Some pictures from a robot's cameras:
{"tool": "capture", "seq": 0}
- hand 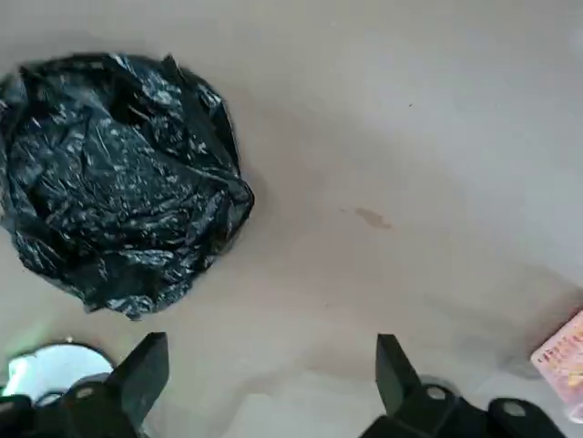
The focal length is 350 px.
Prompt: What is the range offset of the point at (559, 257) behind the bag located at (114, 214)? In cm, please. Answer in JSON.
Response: {"answer_cm": 22.7}

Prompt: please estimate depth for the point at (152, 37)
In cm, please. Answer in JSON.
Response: {"answer_cm": 42.9}

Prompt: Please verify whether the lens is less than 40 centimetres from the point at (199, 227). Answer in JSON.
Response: {"answer": false}

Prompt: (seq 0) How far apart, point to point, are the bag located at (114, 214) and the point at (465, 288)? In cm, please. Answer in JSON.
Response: {"answer_cm": 68.8}

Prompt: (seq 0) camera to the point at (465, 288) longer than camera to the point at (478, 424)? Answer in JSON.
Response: {"answer": true}

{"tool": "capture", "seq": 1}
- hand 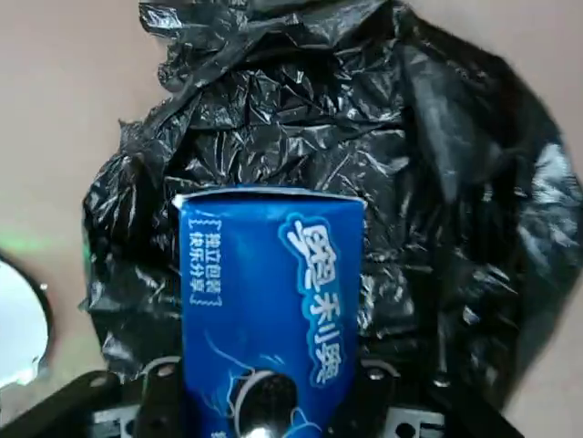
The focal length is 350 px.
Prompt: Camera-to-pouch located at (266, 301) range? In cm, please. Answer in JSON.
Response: {"answer_cm": 8.2}

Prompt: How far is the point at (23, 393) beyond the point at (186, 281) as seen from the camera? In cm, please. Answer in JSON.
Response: {"answer_cm": 41.5}

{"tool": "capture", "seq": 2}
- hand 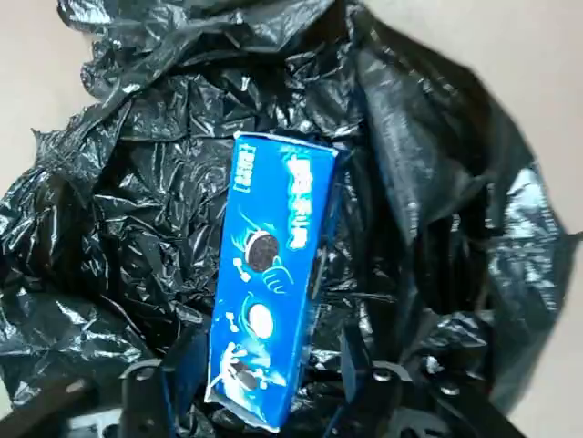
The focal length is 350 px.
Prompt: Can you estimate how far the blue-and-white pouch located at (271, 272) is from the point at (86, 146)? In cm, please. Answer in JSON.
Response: {"answer_cm": 16.1}

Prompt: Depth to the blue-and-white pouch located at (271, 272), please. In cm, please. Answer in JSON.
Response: {"answer_cm": 19.4}

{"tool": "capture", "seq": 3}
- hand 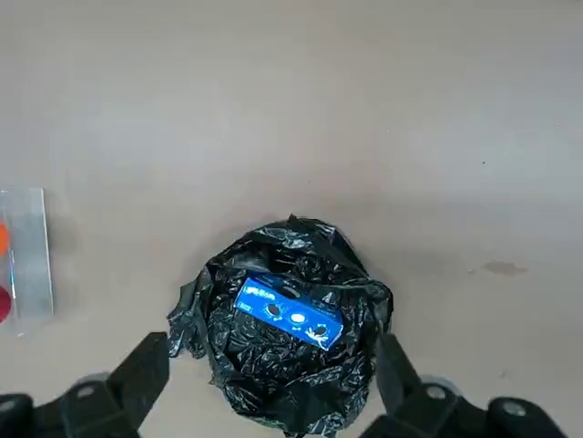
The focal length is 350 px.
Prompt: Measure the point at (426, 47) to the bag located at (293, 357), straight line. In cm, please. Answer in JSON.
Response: {"answer_cm": 57.3}

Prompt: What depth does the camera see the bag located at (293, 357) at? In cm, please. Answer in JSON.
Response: {"answer_cm": 63.7}

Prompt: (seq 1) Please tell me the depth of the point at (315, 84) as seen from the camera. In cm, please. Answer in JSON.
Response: {"answer_cm": 25.0}

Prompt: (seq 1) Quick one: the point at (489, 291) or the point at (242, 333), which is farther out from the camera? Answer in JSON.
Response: {"answer": "point at (489, 291)"}

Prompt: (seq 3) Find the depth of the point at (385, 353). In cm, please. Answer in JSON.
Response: {"answer_cm": 12.5}

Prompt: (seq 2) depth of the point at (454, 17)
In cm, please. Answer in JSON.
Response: {"answer_cm": 19.6}

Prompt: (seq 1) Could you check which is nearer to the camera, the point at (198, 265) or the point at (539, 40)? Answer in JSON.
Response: {"answer": "point at (198, 265)"}

